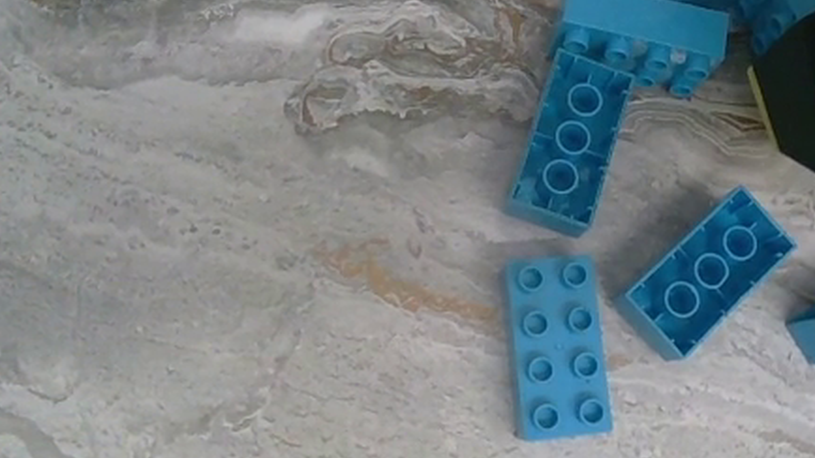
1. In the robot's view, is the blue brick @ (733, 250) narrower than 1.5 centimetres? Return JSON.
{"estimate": false}
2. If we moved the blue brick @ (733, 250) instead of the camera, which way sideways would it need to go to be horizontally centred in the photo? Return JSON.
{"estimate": "left"}
